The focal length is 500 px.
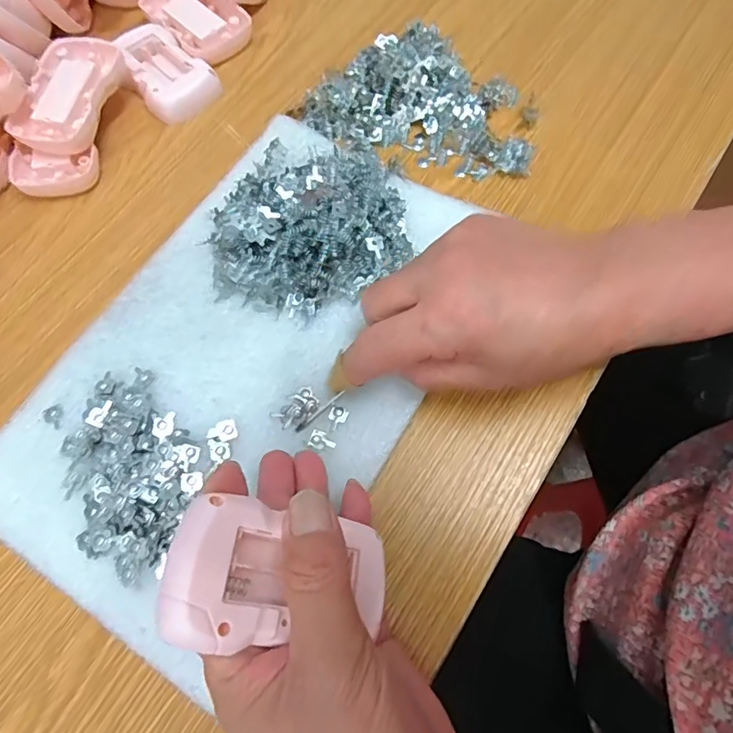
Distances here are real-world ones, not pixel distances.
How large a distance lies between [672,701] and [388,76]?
1.352 ft

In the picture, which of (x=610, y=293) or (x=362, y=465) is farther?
(x=362, y=465)

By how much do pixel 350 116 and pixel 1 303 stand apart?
260 mm

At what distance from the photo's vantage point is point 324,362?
0.286 meters

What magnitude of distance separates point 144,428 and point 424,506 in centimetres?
15.5

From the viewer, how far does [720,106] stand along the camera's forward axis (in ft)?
1.204

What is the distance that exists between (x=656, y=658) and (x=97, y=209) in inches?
17.36

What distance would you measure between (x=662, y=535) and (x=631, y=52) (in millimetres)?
365

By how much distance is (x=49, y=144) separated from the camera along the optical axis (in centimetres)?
33.1

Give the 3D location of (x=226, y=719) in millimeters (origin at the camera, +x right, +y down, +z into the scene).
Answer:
(-49, 123, 173)

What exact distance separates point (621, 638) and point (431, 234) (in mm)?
267

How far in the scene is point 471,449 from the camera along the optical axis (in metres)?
0.273

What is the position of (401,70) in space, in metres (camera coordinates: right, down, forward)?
(0.025, -0.212, 0.358)

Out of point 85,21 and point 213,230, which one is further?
point 85,21

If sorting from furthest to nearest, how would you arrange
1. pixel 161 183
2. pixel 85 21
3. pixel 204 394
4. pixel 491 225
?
pixel 85 21 → pixel 161 183 → pixel 204 394 → pixel 491 225

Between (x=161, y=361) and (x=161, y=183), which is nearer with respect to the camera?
(x=161, y=361)

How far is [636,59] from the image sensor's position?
0.391 metres

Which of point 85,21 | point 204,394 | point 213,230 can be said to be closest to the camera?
point 204,394

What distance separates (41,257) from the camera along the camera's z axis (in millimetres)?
324

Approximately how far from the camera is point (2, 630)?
0.247 m

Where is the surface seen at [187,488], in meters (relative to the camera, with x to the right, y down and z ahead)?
(-0.092, 0.063, 0.257)

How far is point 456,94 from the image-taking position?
0.354 m

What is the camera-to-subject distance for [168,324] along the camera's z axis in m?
0.295
